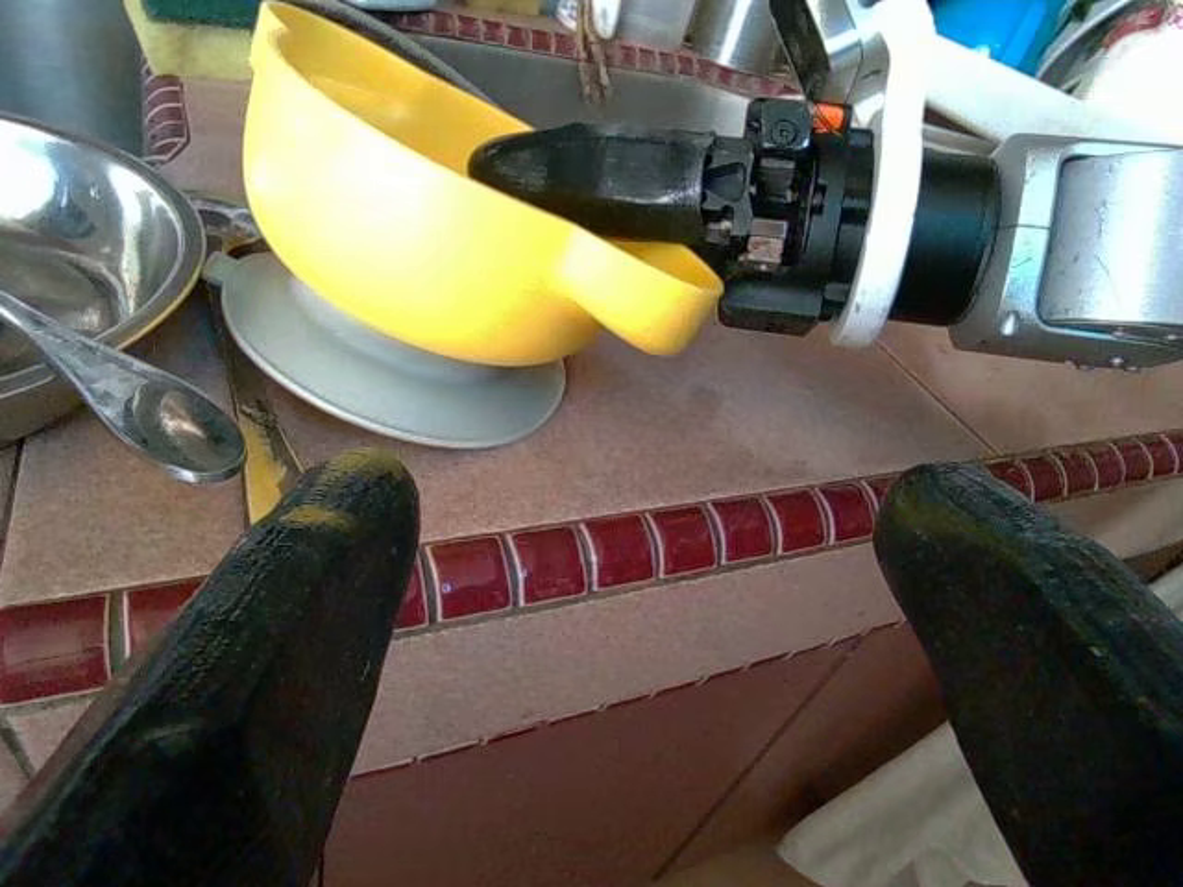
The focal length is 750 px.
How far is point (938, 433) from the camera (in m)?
0.261
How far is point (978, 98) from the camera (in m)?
0.504
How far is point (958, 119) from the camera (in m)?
0.522
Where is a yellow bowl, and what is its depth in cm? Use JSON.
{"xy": [398, 222], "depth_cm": 15.3}
